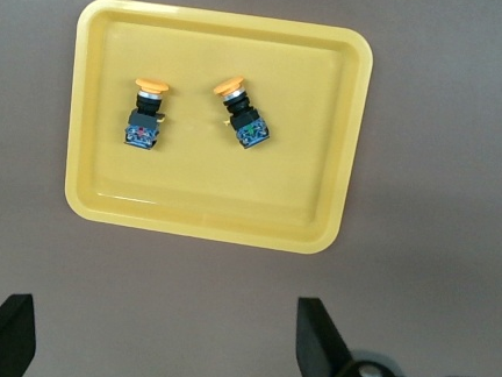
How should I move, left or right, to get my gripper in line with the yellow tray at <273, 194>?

Right.

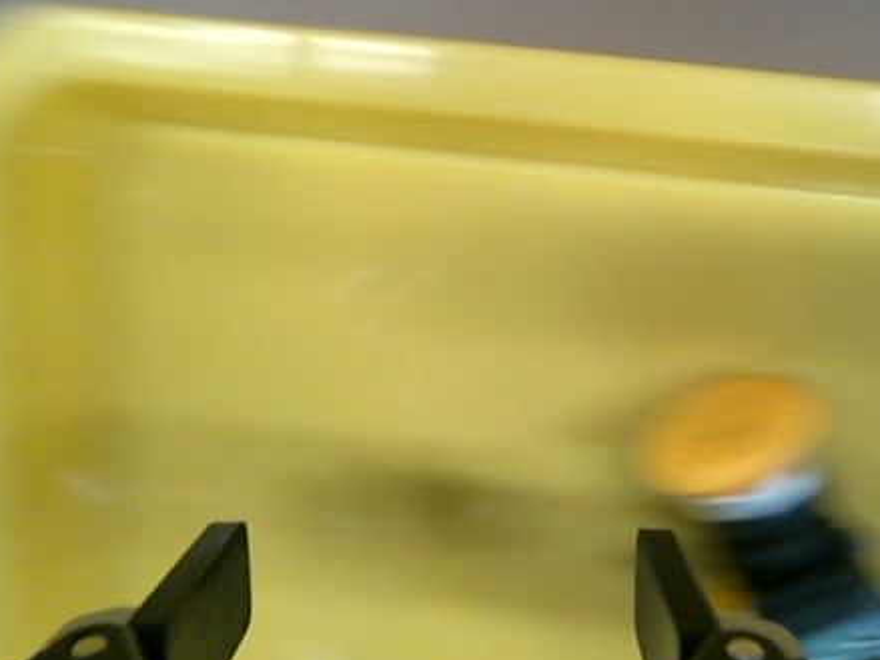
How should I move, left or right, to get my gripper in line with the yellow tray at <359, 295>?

Left.

